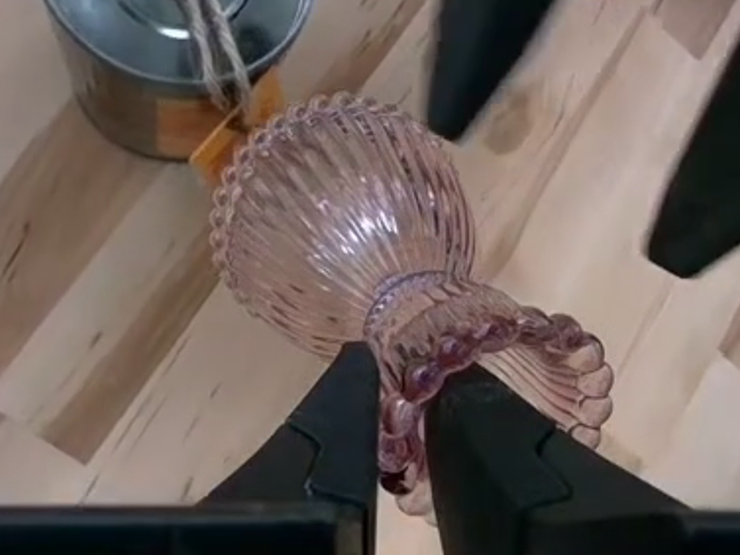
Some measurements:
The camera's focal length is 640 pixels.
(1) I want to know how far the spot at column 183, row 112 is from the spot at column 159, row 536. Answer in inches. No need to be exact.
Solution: 6
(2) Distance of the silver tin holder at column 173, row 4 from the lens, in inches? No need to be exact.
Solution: 6
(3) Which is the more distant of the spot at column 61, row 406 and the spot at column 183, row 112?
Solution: spot at column 61, row 406
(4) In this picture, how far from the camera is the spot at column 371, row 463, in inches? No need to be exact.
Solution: 3
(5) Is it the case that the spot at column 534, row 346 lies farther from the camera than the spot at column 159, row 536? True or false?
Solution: true
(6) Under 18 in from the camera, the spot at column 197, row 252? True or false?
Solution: true
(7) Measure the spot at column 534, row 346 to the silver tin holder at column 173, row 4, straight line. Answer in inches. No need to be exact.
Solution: 5
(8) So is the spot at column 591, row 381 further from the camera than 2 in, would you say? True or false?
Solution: true
